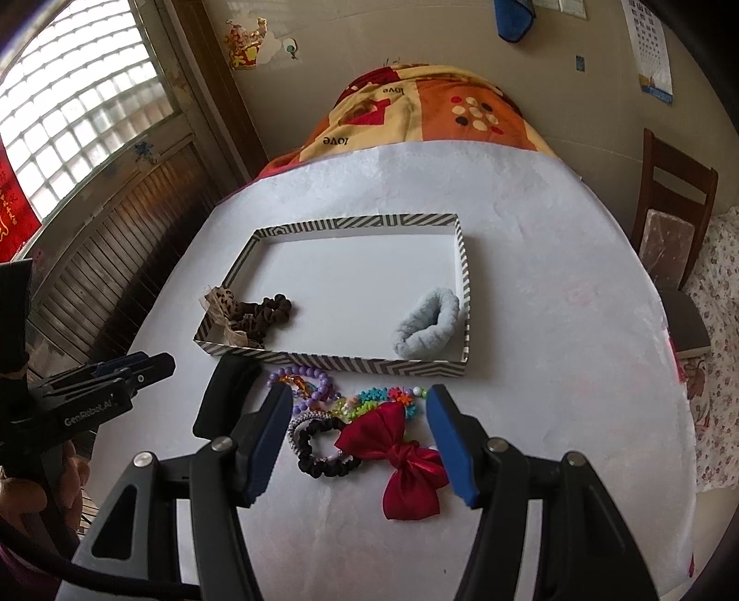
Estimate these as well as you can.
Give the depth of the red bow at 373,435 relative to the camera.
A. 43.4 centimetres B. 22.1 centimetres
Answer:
B.
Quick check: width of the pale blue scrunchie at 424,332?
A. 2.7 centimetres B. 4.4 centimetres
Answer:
B.
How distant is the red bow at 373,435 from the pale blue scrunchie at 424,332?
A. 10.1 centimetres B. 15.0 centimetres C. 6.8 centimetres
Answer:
A.
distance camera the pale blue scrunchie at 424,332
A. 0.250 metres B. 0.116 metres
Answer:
A.
